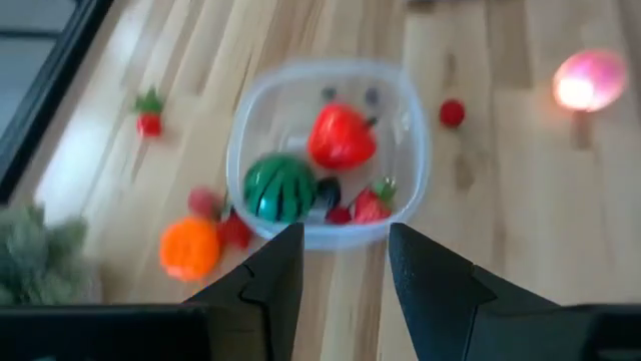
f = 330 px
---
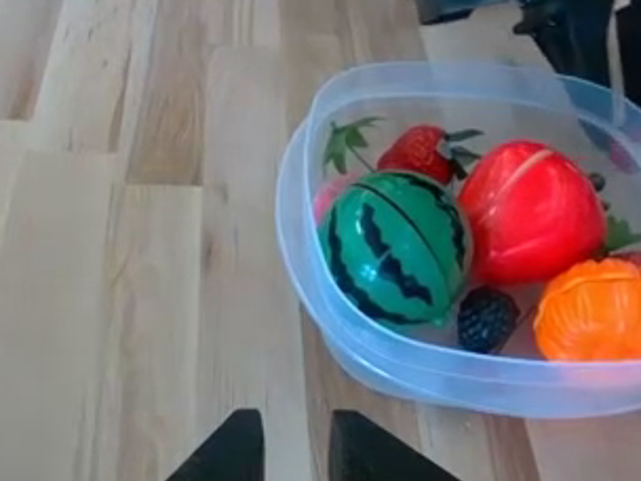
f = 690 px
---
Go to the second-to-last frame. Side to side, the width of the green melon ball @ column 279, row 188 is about 5.9 centimetres.
